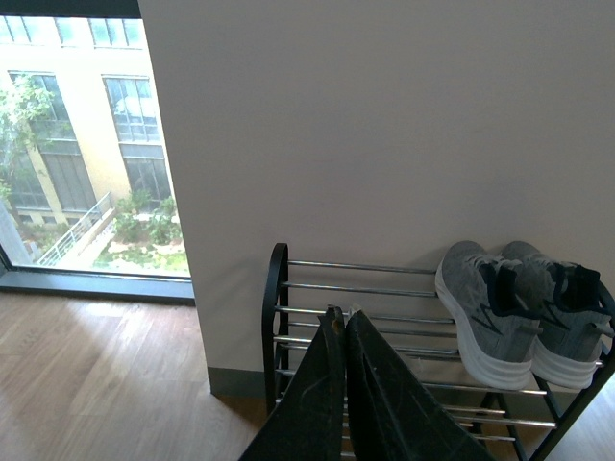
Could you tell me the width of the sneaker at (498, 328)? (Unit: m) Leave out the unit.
0.087

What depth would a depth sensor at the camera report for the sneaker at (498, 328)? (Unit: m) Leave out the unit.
0.439

